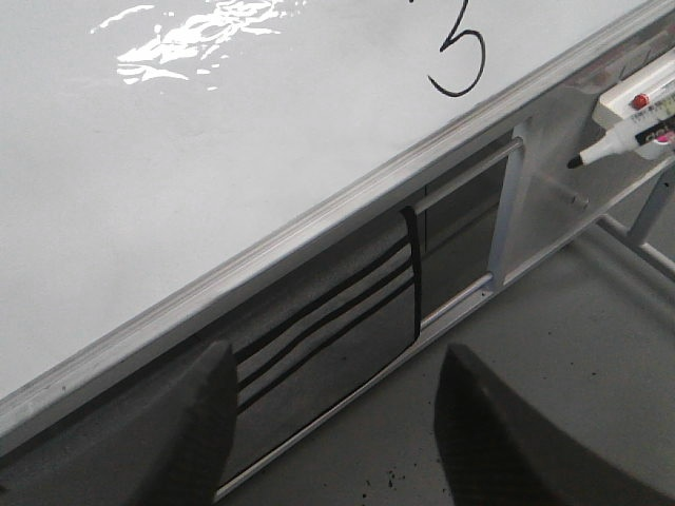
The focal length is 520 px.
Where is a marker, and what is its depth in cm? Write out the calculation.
Location: (650, 123)
Edges: (617, 123), (631, 150)
Size in pixels = √((631 - 617)² + (150 - 123)²) = 30 px
Real size ≈ 3.1 cm
Distance from the camera = focal length × real size / size in pixels = 520 × 3.1 / 30 = 53.7 cm
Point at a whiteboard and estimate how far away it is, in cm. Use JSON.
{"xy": [172, 129], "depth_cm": 29.9}
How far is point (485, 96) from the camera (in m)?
0.38
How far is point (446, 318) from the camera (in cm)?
72.5
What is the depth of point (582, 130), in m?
0.58
